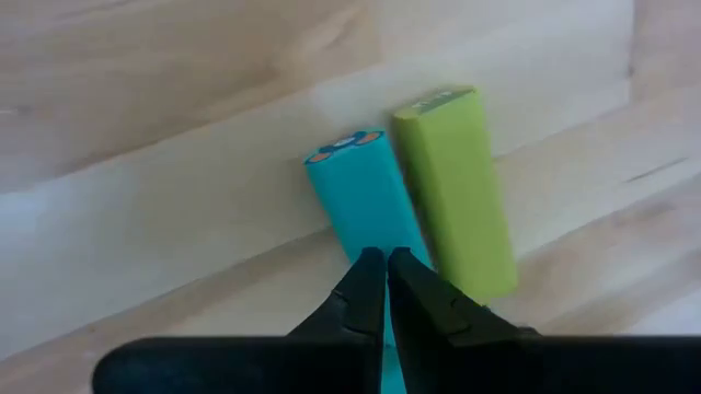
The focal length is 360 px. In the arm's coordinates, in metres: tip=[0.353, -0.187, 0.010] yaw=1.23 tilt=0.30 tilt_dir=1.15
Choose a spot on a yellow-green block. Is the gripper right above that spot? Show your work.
Yellow-green block: at (455, 187)
Going straight down, the gripper lands at: (367, 236)
Offset right in the image ≈ 0.025 m
Offset up in the image ≈ 0.020 m
Image right, in the arm's axes = (cos(yaw), sin(yaw)) = (cos(1.23), sin(1.23)) = (0.334, 0.942)
Image up, in the arm's axes = (-sin(yaw), cos(yaw)) = (-0.942, 0.334)
Move = offset right × image right + offset up × image up = 0.025 × (0.334, 0.942) + 0.020 × (-0.942, 0.334) = (-0.010, 0.030) m
Target = tip + move = (0.353, -0.187) + (-0.010, 0.030) = (0.343, -0.157) m
Length of the move = √((-0.010)² + 0.030²) = 0.032 m
Lined up (within 0.02 m)? 0.032 ≥ 0.02, so no
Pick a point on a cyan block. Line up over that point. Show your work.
Cyan block: at (367, 203)
Going straight down, the gripper lands at: (367, 236)
Offset right in the image ≈ -0.005 m
Offset up in the image ≈ 0.020 m
Image right, in the arm's axes = (cos(yaw), sin(yaw)) = (cos(1.23), sin(1.23)) = (0.334, 0.942)
Image up, in the arm's axes = (-sin(yaw), cos(yaw)) = (-0.942, 0.334)
Move = offset right × image right + offset up × image up = -0.005 × (0.334, 0.942) + 0.020 × (-0.942, 0.334) = (-0.021, 0.002) m
Target = tip + move = (0.353, -0.187) + (-0.021, 0.002) = (0.332, -0.185) m
Length of the move = √((-0.021)² + 0.002²) = 0.021 m
Lined up to begin with (within 0.02 m)? 0.021 ≥ 0.02, so no
